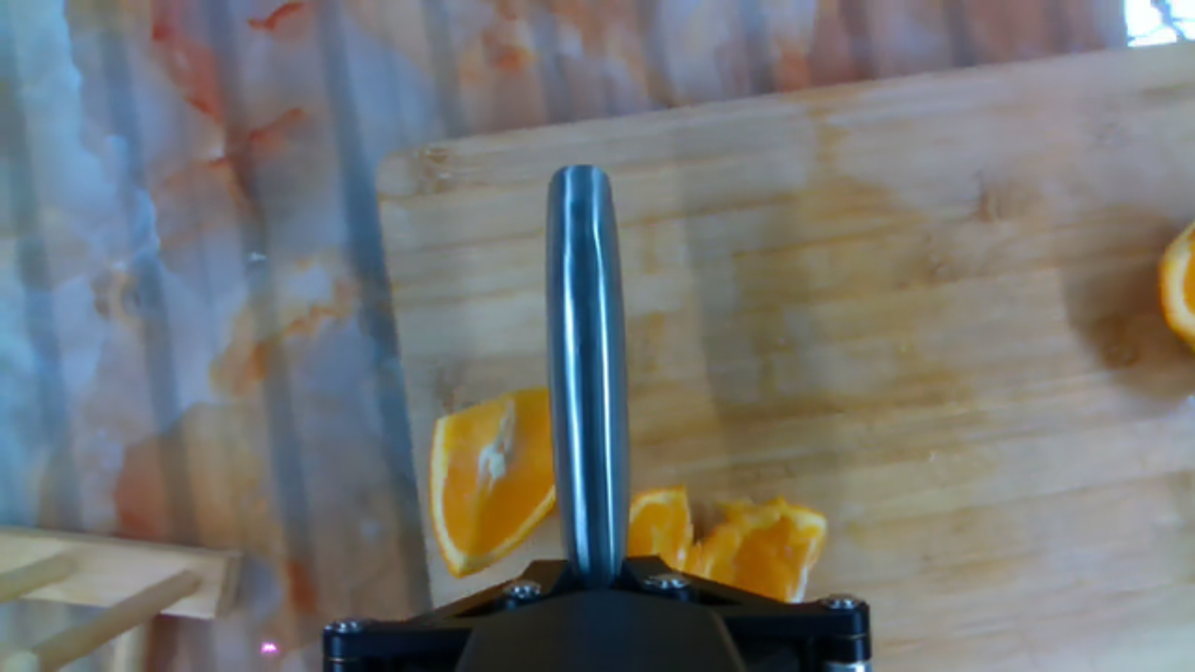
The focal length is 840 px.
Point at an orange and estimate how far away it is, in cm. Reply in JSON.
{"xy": [492, 445], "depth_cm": 27.1}
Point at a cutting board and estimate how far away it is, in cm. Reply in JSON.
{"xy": [910, 363], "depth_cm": 31.2}
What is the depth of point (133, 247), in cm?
31.9
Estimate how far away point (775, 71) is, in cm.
33.2
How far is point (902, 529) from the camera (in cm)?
30.8
